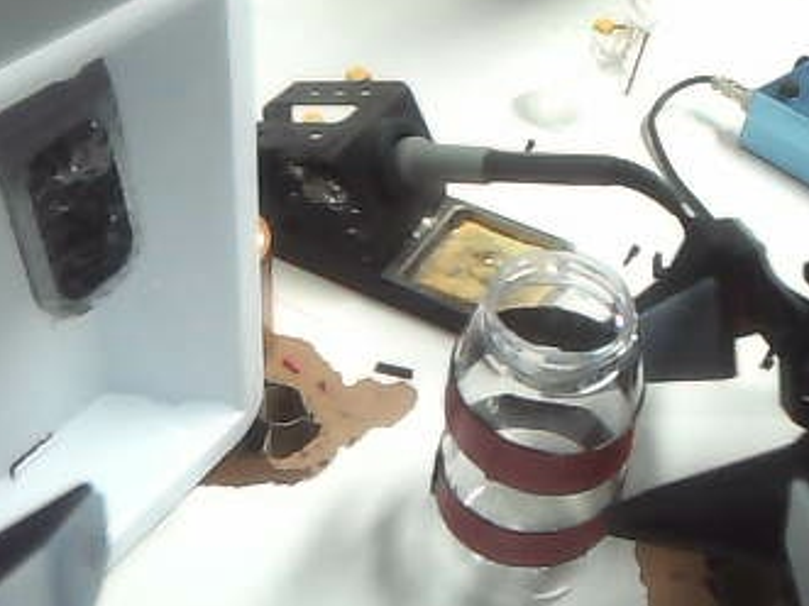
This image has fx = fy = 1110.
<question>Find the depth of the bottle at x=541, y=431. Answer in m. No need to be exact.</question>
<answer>0.34 m</answer>
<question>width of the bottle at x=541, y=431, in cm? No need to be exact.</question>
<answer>6 cm</answer>
